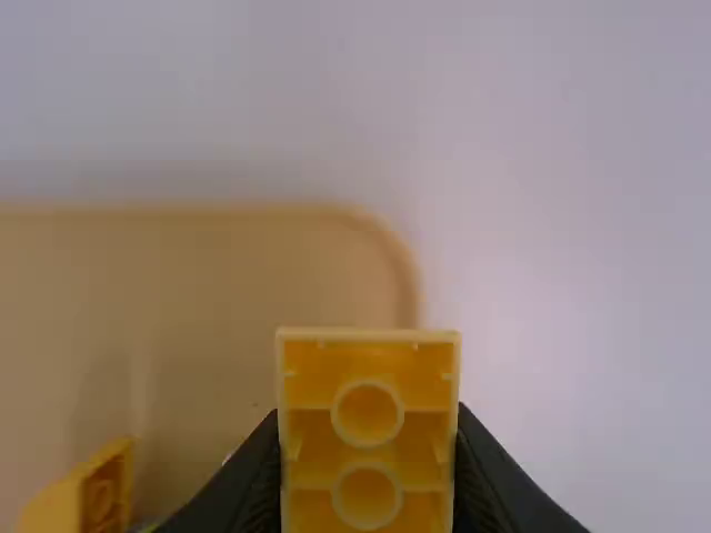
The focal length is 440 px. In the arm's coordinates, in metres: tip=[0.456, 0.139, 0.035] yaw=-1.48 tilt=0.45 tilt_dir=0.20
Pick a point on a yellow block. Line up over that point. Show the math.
Yellow block: pixel (367, 421)
Where the gripper would land: (367, 428)
Error right in the image ≈ 0.001 m
Error up in the image ≈ 0.006 m
Image right, in the arm's axes = (cos(yaw), sin(yaw)) = (cos(-1.48), sin(-1.48)) = (0.091, -0.996)
Image up, in the arm's axes = (-sin(yaw), cos(yaw)) = (0.996, 0.091)
Move = error right × image right + error up × image up = 0.001 × (0.091, -0.996) + 0.006 × (0.996, 0.091) = (0.006, 0.000) m
New position = tip + move = (0.456, 0.139) + (0.006, 0.000) = (0.462, 0.139) m
Length of the move = √(0.006² + 0.000²) = 0.006 m
Lined up already (within 0.02 m)? 0.006 < 0.02, so yes
